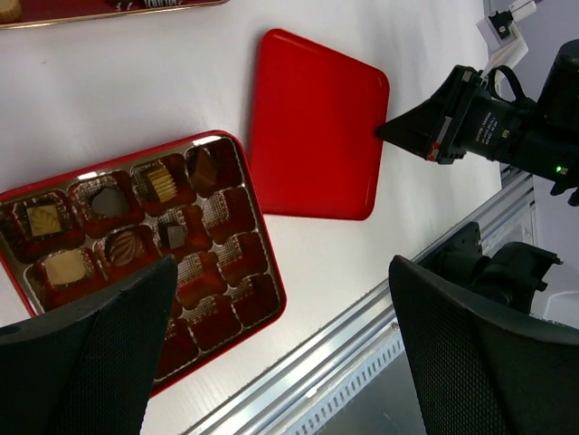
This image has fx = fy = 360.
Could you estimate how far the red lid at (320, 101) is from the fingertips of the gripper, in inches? 12
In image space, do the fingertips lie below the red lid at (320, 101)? yes
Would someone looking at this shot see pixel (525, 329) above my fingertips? no
